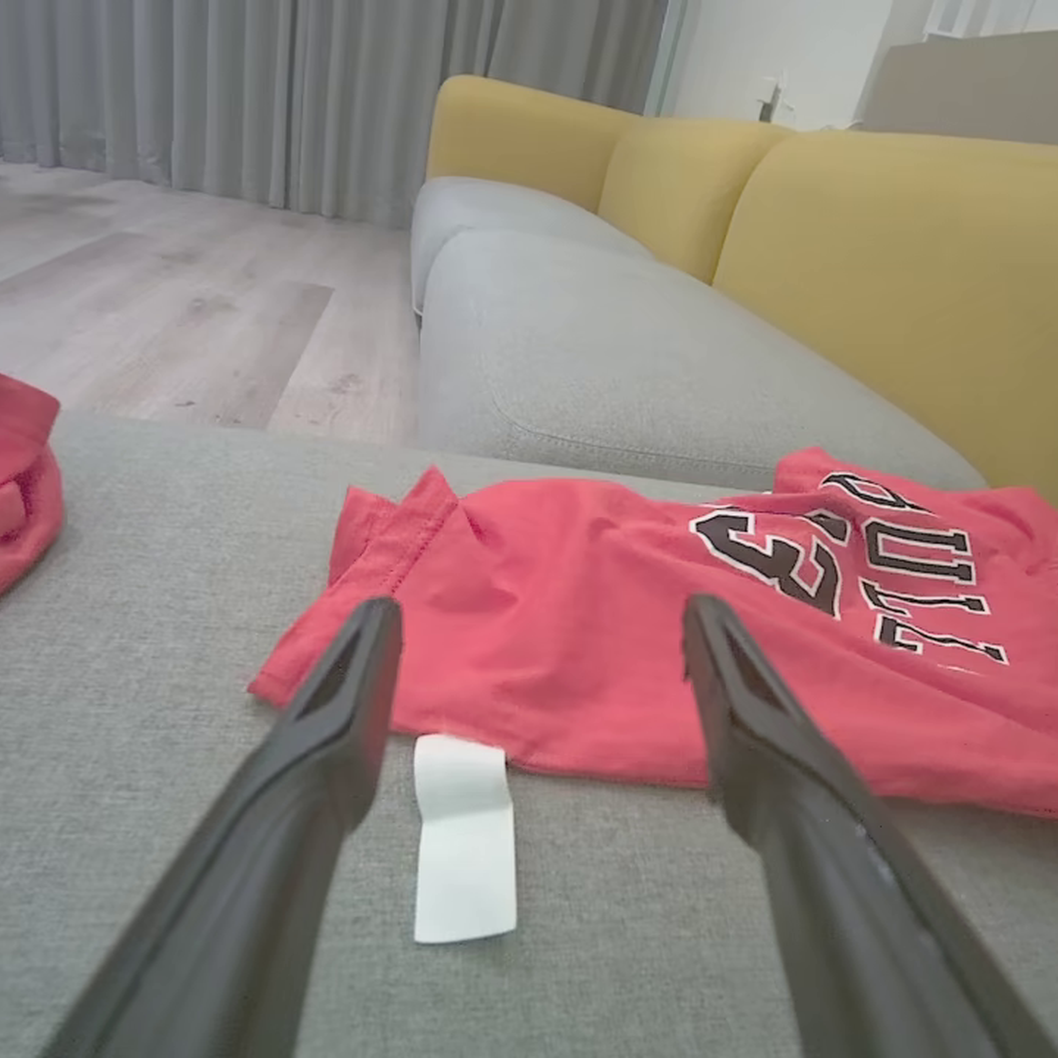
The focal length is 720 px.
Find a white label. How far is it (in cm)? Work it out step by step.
Pixel: (466, 832)
Edge pixels: (465, 741), (465, 941)
Span in the image = 941 - 741 = 200 px
True span ≈ 5.5 cm
Distance from the camera = focal length * true span / span in the image = 720 * 5.5 / 200 = 19.8 cm
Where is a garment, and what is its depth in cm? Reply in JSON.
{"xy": [613, 631], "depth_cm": 25.4}
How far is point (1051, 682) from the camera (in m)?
0.290
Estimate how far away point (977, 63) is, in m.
1.269
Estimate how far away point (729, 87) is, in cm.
233.8
